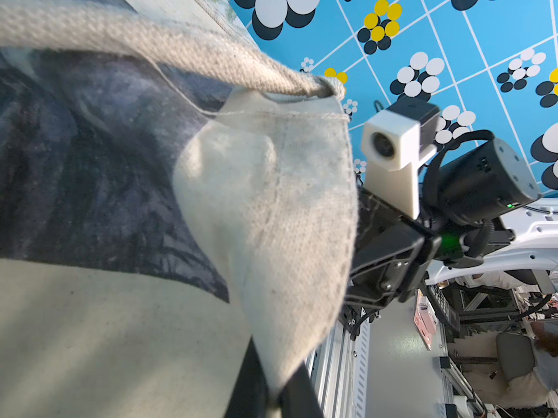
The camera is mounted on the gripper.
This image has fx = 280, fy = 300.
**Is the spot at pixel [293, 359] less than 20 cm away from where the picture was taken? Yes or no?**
yes

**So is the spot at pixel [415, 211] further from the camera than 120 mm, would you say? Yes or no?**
yes

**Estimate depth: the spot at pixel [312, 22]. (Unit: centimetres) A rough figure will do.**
60 cm

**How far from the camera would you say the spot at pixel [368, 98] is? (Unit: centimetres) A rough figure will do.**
67 cm

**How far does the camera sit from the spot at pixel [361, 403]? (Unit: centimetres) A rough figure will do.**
51 cm

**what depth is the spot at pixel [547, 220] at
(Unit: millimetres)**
326 mm

